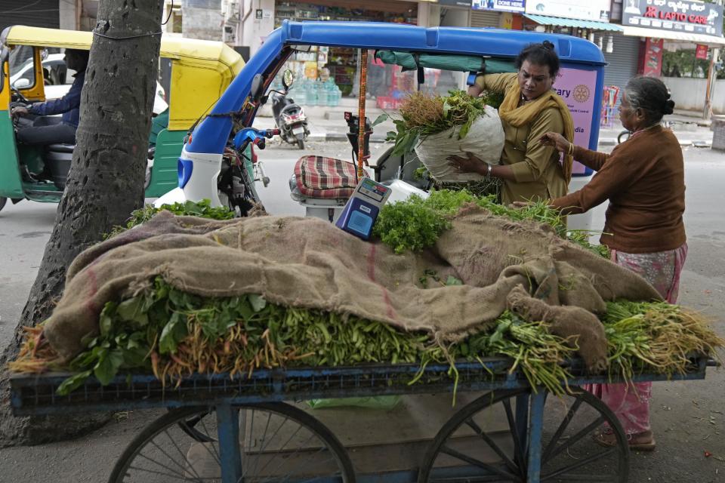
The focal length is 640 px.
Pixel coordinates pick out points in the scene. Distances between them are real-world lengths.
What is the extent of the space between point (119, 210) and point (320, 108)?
46.5 feet

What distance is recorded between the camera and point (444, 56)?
5.09m

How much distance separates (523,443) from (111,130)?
2618 mm

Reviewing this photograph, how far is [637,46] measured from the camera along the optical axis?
21.4m

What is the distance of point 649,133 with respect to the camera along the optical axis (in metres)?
3.24

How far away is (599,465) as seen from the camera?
133 inches

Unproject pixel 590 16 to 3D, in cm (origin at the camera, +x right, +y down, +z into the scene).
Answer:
(661, -652, 1870)

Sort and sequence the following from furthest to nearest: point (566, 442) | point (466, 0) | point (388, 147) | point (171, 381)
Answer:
point (466, 0)
point (388, 147)
point (566, 442)
point (171, 381)

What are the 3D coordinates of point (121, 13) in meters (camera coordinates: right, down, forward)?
(-1.27, -1.21, 3.41)

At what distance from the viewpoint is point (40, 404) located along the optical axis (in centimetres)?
212

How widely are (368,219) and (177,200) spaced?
2.63 metres

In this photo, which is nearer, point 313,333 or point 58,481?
point 313,333

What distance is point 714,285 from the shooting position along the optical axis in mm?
6199

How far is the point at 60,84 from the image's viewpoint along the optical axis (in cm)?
1107

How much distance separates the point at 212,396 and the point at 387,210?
1182 millimetres

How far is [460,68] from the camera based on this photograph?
5094 mm

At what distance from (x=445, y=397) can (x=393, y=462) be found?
0.59 m

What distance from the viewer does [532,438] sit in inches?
102

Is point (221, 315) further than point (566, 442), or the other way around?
point (566, 442)

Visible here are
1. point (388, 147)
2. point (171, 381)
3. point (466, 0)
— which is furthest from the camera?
point (466, 0)

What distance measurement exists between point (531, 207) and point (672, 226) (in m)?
0.78

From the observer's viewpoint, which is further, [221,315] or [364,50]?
[364,50]

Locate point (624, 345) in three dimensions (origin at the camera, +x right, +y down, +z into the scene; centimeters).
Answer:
(99, 39, 243)
